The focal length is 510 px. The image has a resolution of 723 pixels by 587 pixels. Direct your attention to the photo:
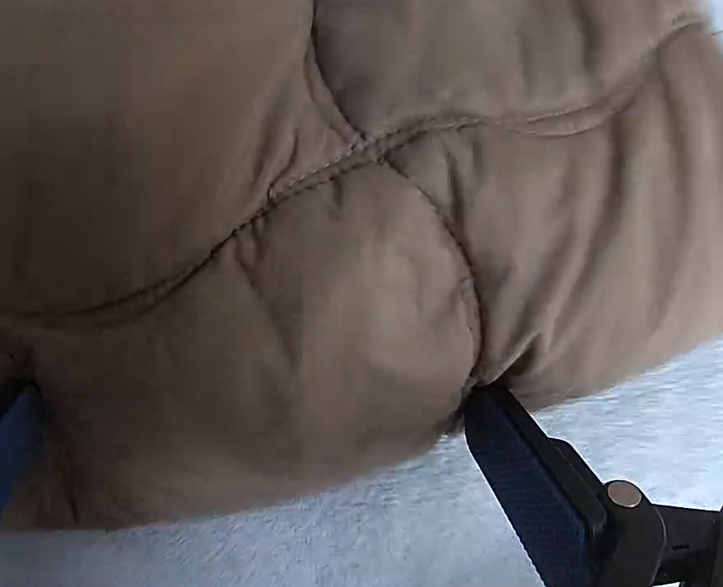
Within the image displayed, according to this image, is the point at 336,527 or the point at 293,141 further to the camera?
the point at 336,527

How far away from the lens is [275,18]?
0.101 metres

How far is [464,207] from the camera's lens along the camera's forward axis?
4.17 inches

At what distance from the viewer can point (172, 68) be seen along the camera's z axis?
96 mm

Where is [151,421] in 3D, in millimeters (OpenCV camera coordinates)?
(-43, 29, 100)

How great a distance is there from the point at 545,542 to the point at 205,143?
0.102 m

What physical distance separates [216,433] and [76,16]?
0.340ft

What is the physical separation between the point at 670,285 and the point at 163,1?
14.5 cm

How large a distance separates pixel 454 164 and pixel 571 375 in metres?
0.059

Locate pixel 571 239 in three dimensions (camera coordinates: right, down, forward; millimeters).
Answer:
(49, -11, 110)

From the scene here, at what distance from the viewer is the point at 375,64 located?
0.338ft

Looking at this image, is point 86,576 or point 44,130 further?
point 86,576

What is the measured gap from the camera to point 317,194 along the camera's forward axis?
0.102 metres

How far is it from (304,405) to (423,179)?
5.3 centimetres

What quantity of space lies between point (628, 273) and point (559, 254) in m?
0.022

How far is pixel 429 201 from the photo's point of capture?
0.105 m

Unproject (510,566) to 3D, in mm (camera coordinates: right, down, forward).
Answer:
(46, 78, 126)

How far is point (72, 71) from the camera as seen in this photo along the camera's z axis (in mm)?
95

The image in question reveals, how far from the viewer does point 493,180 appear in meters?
0.106

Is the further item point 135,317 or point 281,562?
point 281,562

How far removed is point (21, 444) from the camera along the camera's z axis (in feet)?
0.286
